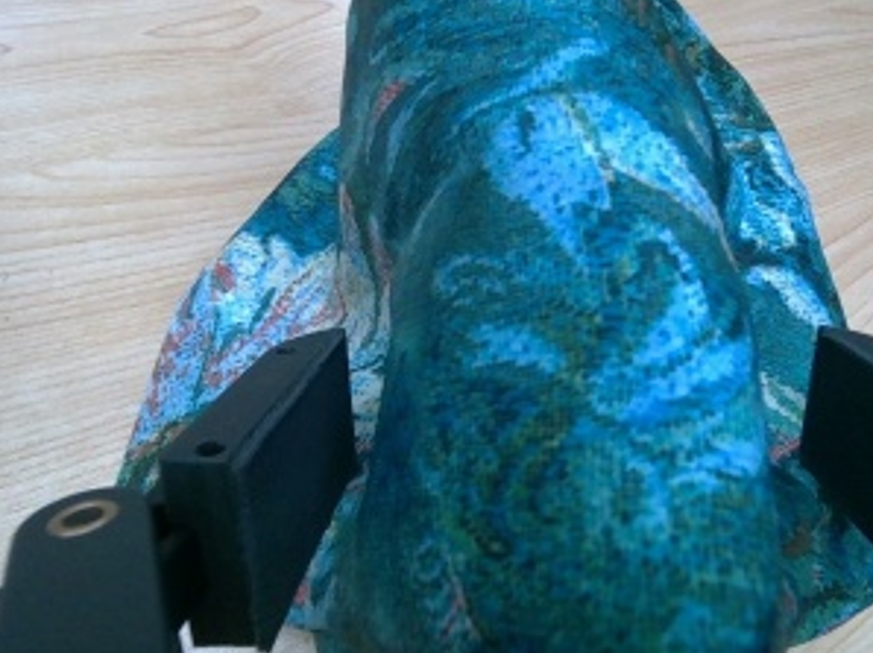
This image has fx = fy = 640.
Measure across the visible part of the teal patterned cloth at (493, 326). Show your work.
True size ≈ 11.9 cm
Edge pixels: (171, 326), (815, 326)
Apparent size = 815 - 171 = 644 px
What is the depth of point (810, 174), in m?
0.23
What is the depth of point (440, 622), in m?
0.06
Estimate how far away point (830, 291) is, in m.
0.12
